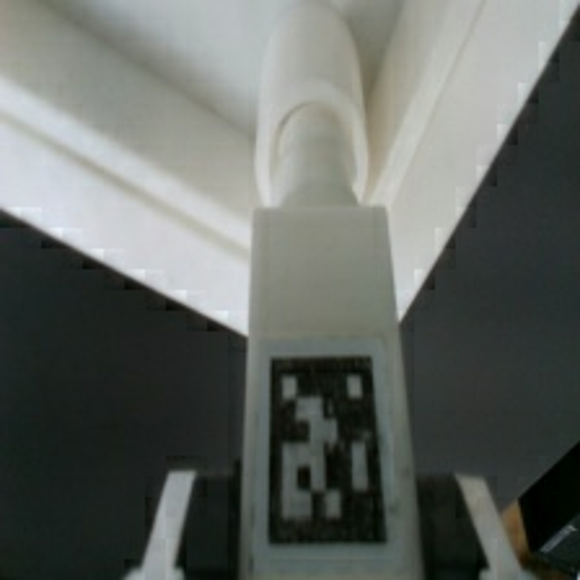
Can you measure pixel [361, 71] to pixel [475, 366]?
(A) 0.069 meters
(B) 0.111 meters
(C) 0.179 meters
B
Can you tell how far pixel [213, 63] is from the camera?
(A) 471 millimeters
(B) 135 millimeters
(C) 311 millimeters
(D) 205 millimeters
B
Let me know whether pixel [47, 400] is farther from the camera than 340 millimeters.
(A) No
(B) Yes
A
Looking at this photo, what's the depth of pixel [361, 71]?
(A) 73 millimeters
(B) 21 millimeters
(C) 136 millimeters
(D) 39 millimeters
C
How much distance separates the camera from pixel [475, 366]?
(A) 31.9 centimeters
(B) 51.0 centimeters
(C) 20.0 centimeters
C
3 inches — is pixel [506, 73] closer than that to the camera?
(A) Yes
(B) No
B
